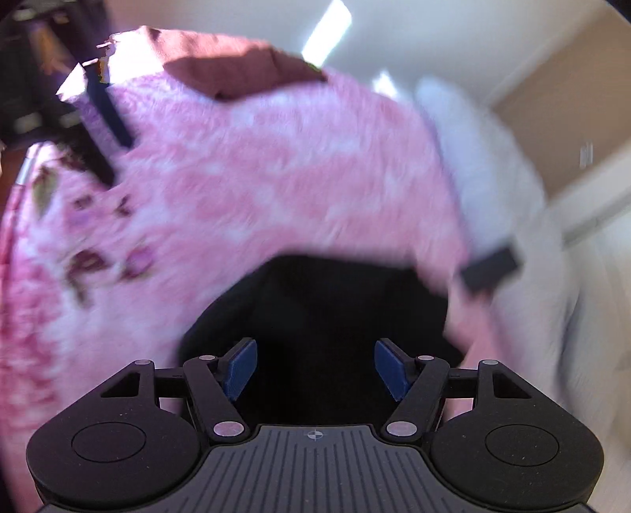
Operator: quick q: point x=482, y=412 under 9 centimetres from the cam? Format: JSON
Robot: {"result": true}
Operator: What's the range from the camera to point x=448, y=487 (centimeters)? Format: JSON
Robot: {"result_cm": 3.8}
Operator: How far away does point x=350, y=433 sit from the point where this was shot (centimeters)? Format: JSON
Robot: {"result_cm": 5.6}
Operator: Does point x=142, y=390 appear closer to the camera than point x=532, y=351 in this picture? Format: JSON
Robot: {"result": true}
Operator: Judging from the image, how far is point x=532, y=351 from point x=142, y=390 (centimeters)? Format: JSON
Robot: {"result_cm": 69.4}
